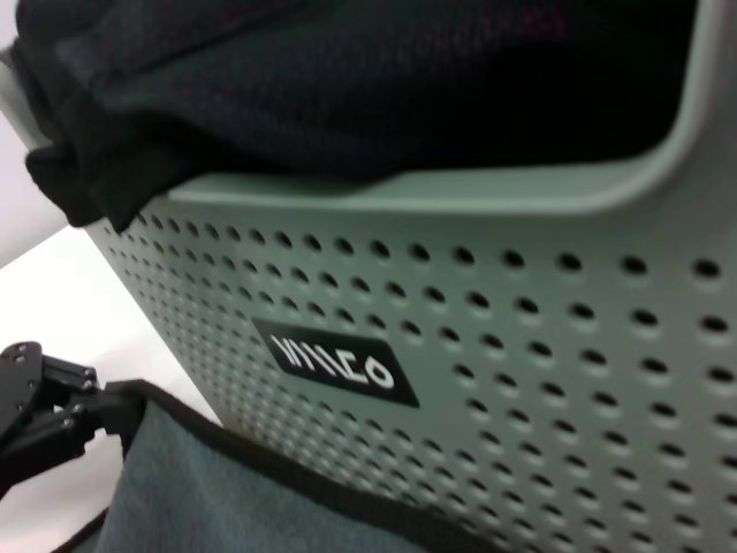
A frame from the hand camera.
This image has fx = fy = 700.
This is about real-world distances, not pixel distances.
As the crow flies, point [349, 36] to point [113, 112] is 6.4 centimetres.
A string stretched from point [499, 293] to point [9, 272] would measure 68.8 centimetres.
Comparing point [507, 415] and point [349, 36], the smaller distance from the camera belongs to point [349, 36].
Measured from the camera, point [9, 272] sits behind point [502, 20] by 58.6 centimetres.
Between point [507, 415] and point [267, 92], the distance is 8.5 centimetres.
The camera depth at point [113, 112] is 15.7 centimetres.
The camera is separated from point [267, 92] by 12.8 centimetres.
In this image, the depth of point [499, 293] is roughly 12.9 centimetres.
